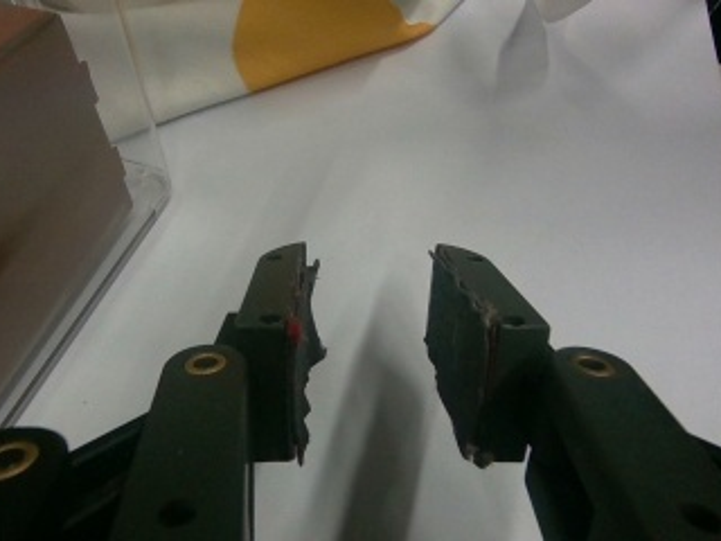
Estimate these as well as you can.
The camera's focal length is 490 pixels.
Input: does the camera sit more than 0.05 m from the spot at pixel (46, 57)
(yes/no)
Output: Yes.
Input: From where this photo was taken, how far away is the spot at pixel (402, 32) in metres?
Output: Roughly 0.193 m.
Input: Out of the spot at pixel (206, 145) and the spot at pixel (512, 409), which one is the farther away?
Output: The spot at pixel (206, 145).
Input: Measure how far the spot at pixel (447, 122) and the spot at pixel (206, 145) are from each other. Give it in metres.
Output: Roughly 0.086 m.
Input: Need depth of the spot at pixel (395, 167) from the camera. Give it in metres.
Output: Roughly 0.164 m.
